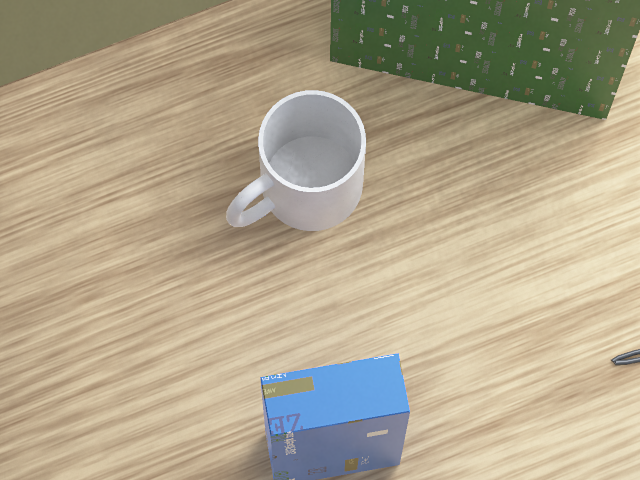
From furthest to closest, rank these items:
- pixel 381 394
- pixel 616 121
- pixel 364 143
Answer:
pixel 616 121, pixel 364 143, pixel 381 394

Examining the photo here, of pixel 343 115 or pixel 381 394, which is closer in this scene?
pixel 381 394

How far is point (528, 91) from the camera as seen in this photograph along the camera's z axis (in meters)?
1.628

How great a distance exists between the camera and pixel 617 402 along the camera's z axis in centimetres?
158.9

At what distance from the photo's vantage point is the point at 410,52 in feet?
5.273

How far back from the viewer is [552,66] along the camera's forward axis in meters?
1.572

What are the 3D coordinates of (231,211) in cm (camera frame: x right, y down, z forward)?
(-6.0, -1.9, 155.8)

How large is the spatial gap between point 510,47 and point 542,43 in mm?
28

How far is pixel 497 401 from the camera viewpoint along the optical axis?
158.9 cm

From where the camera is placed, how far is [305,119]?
5.261 ft

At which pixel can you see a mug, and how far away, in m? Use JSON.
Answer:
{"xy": [309, 158], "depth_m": 1.635}

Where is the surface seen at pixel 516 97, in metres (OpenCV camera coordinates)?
(0.142, -0.103, 1.644)

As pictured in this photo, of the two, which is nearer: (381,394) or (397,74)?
(381,394)

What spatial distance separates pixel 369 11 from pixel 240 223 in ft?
0.564

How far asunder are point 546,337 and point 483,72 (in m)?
0.192

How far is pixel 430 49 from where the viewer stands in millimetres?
1593

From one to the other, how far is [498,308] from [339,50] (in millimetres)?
217

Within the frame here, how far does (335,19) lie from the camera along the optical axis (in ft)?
5.183
